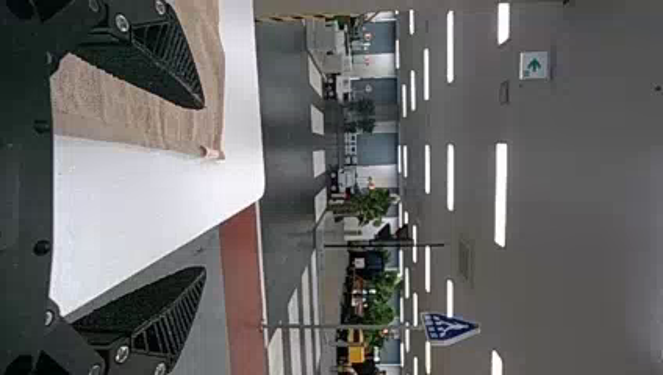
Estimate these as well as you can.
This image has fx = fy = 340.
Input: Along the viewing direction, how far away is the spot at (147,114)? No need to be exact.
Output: 1 foot
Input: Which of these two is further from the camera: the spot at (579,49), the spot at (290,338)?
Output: the spot at (290,338)
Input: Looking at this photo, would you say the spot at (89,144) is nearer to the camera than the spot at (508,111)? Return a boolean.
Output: true
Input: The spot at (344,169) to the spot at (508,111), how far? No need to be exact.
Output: 20 feet
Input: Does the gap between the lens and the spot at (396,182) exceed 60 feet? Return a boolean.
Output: false
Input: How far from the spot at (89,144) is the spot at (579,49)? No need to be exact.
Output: 11 feet
